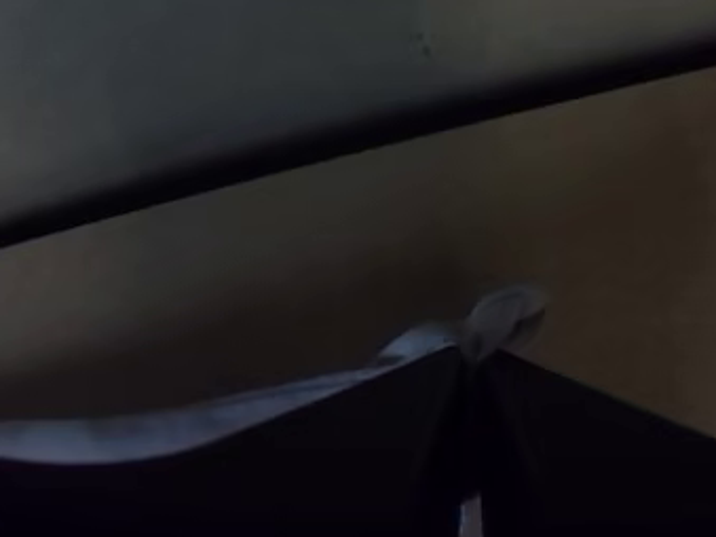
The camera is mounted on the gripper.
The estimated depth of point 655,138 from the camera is 6 inches.
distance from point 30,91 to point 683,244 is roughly 6 inches
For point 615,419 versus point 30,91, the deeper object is point 30,91.
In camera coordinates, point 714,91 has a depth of 6 inches.
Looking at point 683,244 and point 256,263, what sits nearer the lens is point 683,244.
